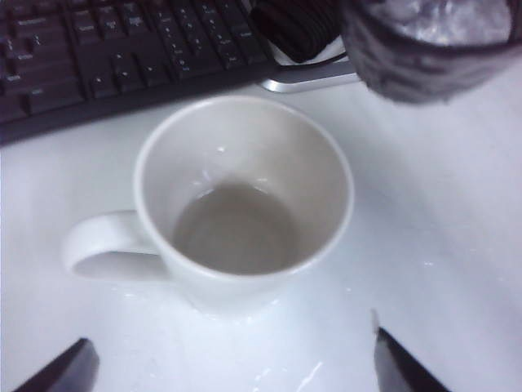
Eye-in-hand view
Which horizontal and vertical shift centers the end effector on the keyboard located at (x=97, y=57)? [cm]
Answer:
Jog 12 cm to the left and 3 cm up.
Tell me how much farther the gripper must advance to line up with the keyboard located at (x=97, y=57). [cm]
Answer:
Approx. 24 cm.
